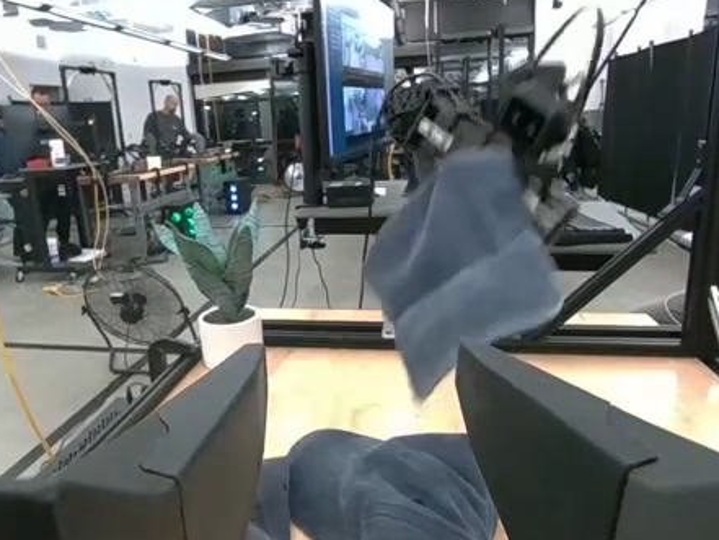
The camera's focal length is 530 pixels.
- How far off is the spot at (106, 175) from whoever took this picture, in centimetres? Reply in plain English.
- The camera sees the spot at (106, 175) at a depth of 474.8 centimetres.
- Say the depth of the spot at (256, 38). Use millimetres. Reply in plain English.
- In this image, the depth of the spot at (256, 38) is roughly 5677 millimetres.
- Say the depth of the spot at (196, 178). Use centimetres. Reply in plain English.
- Along the camera's viewing axis, the spot at (196, 178) is 546.4 centimetres out.
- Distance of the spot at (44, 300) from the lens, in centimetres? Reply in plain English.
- Along the camera's viewing axis, the spot at (44, 300) is 389.8 centimetres out.
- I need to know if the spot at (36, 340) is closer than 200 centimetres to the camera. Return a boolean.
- false
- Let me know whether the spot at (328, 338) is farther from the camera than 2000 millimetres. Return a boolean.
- false
